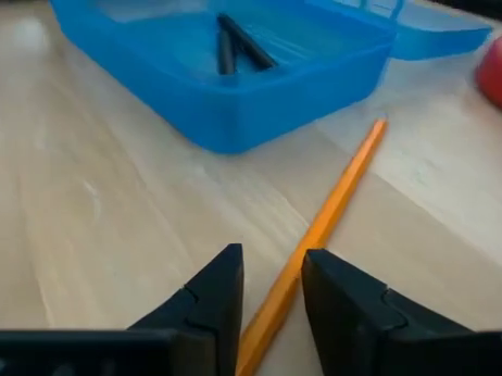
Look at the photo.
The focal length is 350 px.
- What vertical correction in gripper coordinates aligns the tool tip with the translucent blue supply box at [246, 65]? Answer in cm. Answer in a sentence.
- The up/down move of the end effector in its own frame that lines it up with the translucent blue supply box at [246, 65] is 5.6cm up.
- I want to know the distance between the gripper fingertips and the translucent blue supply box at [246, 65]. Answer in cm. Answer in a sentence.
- Measured at the fingertips, my distance to the translucent blue supply box at [246, 65] is 16.5cm.
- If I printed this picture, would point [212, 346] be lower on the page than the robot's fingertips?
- Yes.
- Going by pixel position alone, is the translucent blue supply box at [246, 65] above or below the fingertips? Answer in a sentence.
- In the photo, the translucent blue supply box at [246, 65] is above the fingertips.
